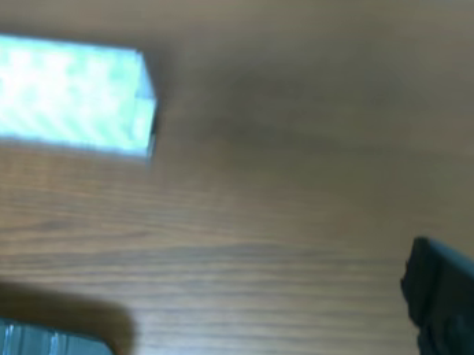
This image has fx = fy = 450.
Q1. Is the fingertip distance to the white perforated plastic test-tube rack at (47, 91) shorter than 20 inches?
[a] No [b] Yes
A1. [b] Yes

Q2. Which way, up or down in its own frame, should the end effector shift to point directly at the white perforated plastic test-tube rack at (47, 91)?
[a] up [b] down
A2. [b] down

